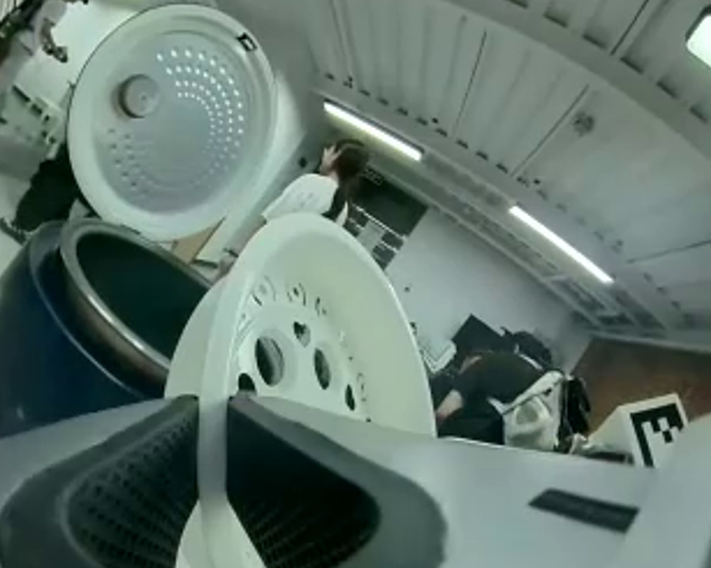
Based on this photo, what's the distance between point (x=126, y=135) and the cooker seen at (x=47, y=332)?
23.0 cm
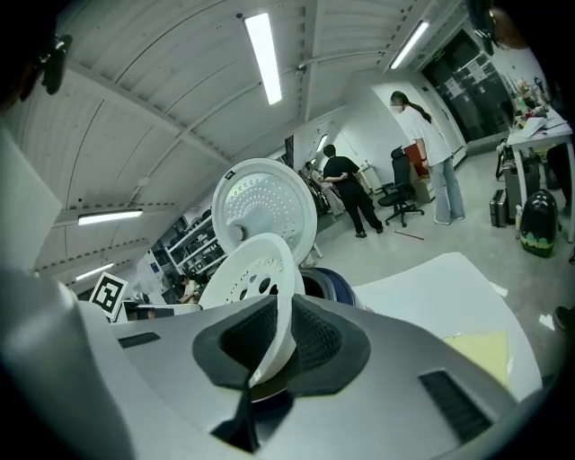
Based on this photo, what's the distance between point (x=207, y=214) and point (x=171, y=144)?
164.4 cm
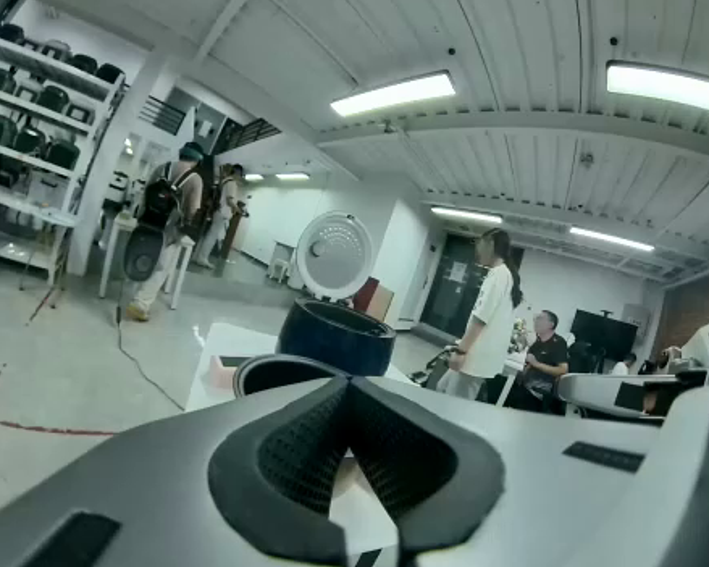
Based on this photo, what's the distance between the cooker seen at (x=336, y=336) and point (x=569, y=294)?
545.5 cm
